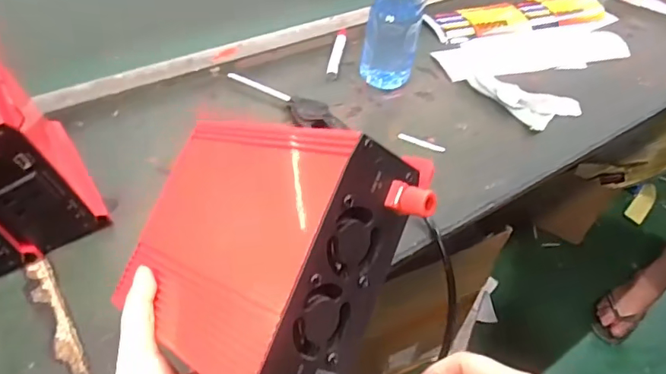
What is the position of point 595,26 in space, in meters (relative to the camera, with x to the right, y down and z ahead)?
(0.438, -0.268, 0.857)

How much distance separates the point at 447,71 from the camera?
741 mm

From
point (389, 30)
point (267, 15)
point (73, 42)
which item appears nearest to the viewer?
point (389, 30)

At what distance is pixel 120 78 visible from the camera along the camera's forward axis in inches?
26.28

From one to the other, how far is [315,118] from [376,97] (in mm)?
118

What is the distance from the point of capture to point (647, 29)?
853 millimetres

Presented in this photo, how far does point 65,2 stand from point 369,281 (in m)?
0.97

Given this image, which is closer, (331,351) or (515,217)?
(331,351)

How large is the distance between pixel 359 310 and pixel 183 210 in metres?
0.15

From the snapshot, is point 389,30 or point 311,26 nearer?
point 389,30

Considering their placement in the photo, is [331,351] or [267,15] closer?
[331,351]

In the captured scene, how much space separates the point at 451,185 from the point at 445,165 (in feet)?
0.10

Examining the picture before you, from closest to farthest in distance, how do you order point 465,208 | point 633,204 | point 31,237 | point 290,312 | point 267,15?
point 290,312 < point 31,237 < point 465,208 < point 267,15 < point 633,204

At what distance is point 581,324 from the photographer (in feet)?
4.17

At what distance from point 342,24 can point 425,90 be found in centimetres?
18.4

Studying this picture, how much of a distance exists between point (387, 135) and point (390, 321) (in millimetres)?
580

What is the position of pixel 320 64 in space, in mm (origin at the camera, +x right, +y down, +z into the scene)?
(-18, -173, 727)

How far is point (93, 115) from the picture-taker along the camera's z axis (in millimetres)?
620

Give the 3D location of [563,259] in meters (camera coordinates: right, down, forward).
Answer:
(0.622, 0.196, 1.384)

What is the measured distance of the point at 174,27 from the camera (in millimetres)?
1130

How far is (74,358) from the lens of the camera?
424 millimetres

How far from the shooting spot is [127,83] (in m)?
0.67

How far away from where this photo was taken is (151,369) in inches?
11.09
